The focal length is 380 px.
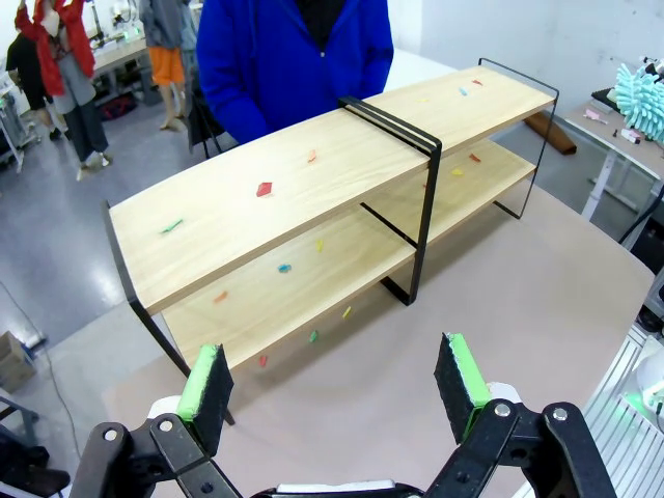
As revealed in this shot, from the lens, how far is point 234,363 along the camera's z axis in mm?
488

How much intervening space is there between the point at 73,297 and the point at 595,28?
4.177 m

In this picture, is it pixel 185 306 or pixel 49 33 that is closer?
pixel 185 306

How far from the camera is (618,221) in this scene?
2.048 meters

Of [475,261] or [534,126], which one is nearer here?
[475,261]

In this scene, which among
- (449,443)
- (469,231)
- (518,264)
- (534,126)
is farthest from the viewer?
(534,126)

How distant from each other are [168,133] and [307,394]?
2.773m

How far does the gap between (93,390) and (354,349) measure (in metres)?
1.301

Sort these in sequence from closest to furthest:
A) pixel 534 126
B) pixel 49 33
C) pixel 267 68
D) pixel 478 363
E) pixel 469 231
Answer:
pixel 478 363 < pixel 267 68 < pixel 469 231 < pixel 49 33 < pixel 534 126

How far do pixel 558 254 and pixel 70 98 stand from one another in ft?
9.666

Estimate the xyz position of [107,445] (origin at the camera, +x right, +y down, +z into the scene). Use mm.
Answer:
(-61, 52, 81)

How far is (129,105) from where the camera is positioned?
10.416 ft

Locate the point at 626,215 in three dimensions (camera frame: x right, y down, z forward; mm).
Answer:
(2086, -279, 2084)

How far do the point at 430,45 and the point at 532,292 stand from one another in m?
1.710

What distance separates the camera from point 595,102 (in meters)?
1.617

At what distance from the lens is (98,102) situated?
321.9 centimetres

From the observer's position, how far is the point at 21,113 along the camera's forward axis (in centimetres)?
326.4

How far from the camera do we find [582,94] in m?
2.604

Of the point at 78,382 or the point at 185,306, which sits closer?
the point at 185,306

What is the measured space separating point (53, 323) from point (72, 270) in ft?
1.196

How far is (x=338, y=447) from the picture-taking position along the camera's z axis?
54.9cm

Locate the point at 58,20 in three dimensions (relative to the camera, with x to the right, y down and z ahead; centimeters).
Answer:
(-178.3, -152.9, 162.6)

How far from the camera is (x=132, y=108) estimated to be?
3216 mm
